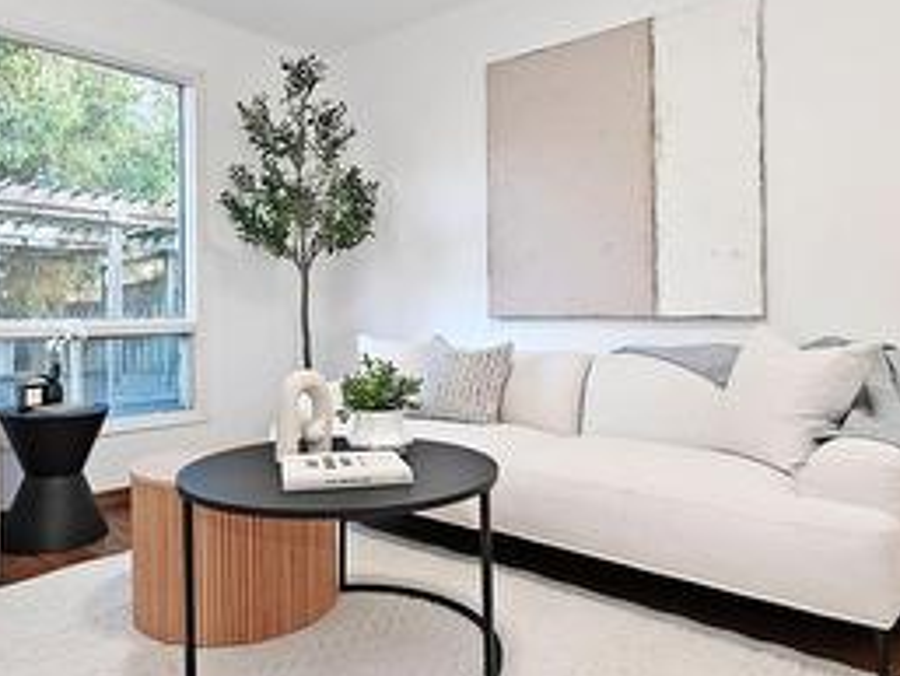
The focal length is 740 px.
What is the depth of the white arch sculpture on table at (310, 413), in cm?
209.8
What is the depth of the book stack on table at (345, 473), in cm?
177.4
